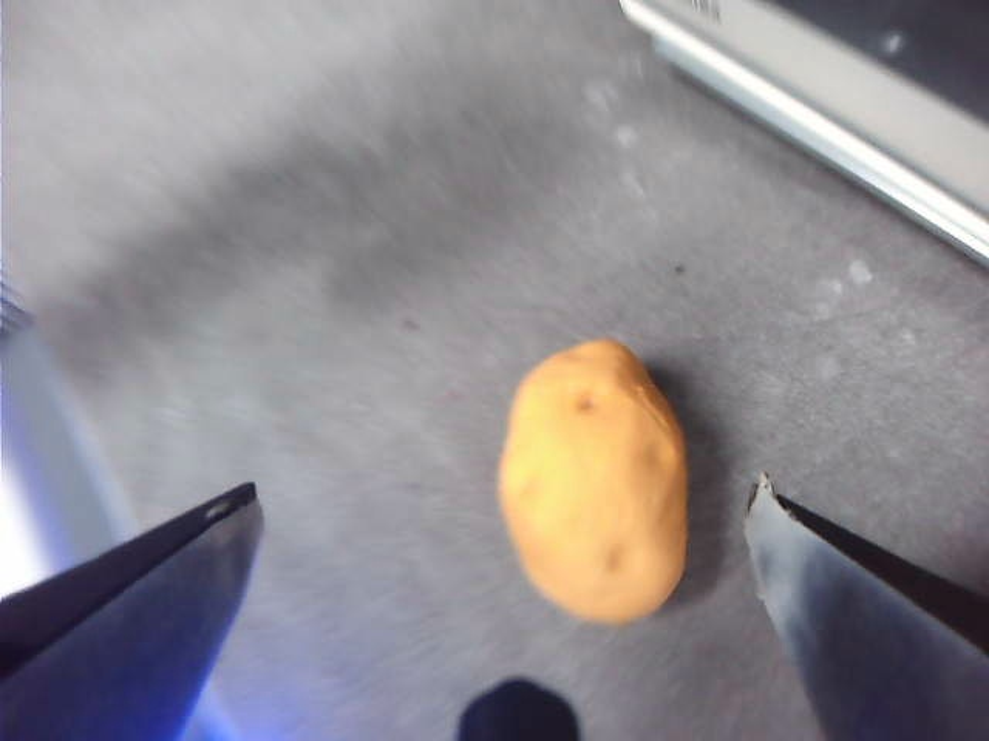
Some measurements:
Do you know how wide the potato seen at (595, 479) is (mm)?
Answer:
62 millimetres
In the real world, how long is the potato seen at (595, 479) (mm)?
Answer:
92 millimetres
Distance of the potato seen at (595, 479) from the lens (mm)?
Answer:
212 millimetres
